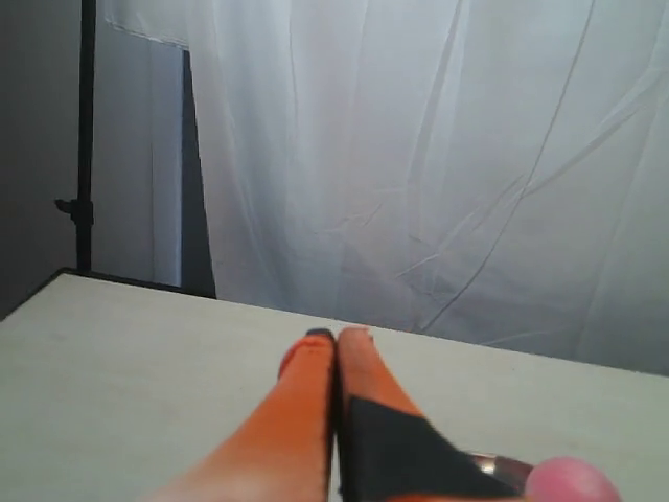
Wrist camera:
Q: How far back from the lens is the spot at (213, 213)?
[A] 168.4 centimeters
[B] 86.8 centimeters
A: B
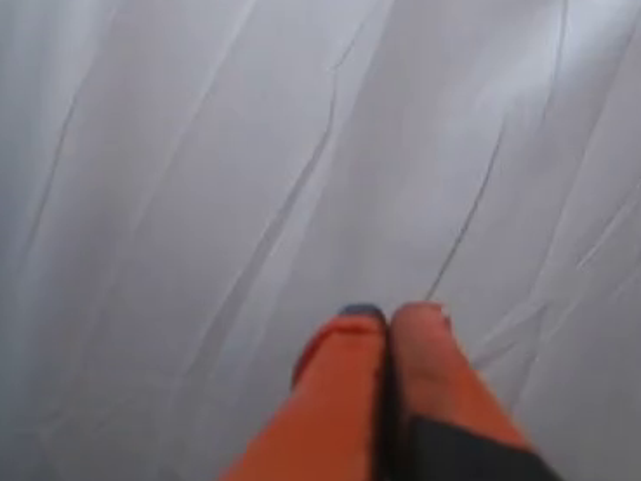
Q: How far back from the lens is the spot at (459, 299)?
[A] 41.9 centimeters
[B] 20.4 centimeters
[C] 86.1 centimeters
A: C
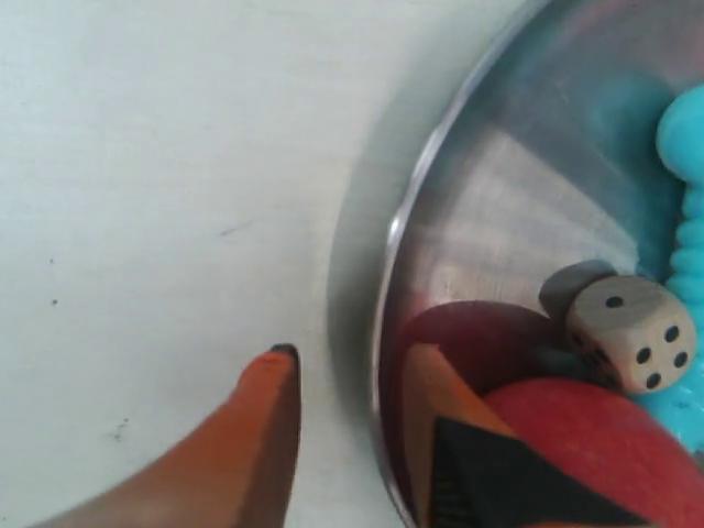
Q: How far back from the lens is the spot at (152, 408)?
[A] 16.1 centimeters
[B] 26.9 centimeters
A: A
